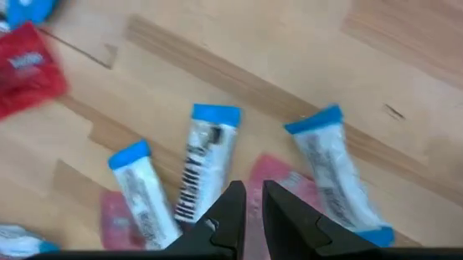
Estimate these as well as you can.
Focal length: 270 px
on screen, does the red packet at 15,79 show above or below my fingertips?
Above.

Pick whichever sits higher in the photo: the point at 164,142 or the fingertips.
The point at 164,142.

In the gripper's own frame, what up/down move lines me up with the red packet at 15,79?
Up 1.3 in.

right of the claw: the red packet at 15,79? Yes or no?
No.

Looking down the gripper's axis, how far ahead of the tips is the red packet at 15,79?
4.7 in.

